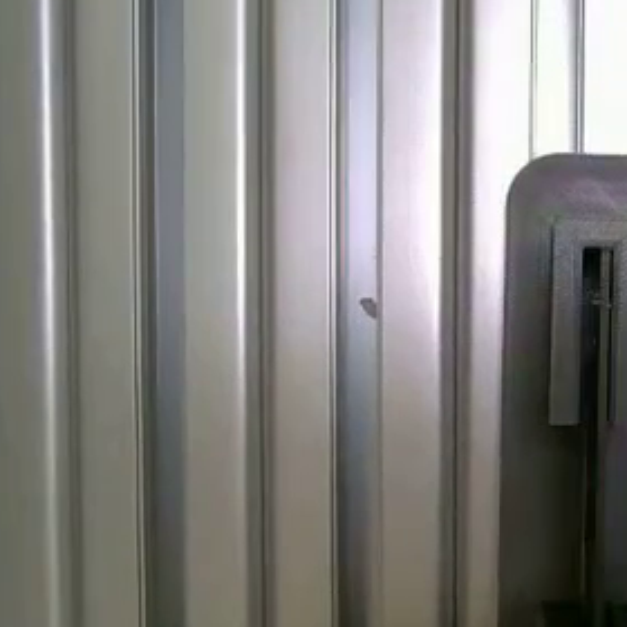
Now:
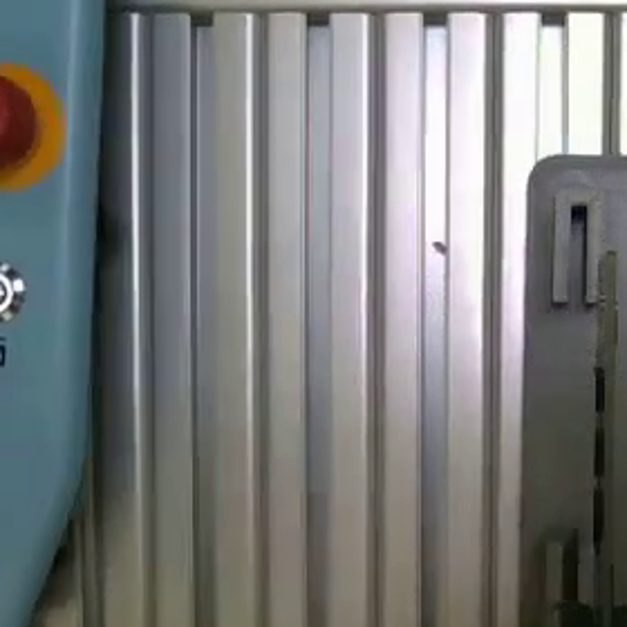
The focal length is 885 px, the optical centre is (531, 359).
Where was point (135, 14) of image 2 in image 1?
out of view
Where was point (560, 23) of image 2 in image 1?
out of view
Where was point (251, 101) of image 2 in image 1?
[52, 61]
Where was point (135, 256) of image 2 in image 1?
out of view
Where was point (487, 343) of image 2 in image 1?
[445, 466]
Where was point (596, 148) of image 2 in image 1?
out of view
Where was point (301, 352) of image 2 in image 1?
[138, 479]
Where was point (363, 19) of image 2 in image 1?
out of view
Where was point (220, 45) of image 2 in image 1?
out of view
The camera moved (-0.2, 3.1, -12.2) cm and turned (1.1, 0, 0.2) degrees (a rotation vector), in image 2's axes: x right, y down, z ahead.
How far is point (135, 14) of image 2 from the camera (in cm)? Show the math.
Match in image 1: out of view, so can't triangulate
Depth ≈ 30.0 cm
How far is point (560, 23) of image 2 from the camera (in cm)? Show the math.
Match in image 1: out of view, so can't triangulate
Depth ≈ 30.2 cm
